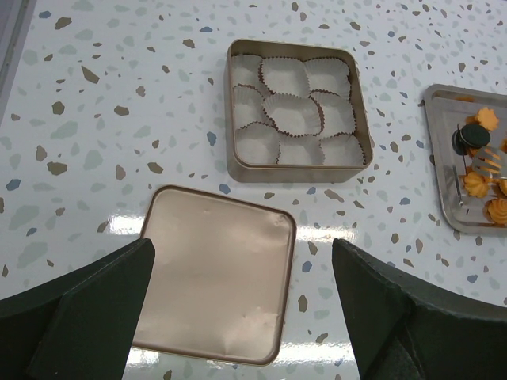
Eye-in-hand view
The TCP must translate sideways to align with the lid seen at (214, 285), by 0.044 meters left.
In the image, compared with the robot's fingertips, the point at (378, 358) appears lower.
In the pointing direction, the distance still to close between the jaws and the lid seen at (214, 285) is 0.081 meters.
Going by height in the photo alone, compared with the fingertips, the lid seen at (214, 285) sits lower.
